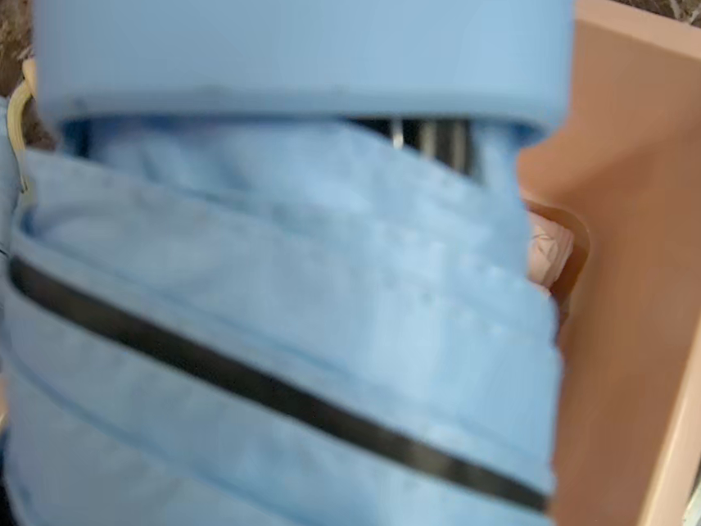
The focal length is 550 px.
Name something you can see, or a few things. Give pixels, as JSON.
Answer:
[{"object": "umbrella", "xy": [278, 400]}]

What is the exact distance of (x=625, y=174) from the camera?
28.0cm

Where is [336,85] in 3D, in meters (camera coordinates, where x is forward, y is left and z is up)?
(0.052, 0.002, 0.014)

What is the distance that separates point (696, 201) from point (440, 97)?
0.22 meters

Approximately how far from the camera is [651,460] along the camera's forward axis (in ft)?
0.59

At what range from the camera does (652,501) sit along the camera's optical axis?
17.3cm

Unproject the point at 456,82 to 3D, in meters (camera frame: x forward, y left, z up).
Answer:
(0.054, -0.009, 0.015)

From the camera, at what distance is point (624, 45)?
9.29 inches

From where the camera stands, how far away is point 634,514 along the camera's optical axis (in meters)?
0.17

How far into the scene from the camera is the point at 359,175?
0.05 metres

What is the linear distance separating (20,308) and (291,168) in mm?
32

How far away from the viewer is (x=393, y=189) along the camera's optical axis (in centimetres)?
5.4

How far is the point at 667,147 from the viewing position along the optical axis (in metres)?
0.26
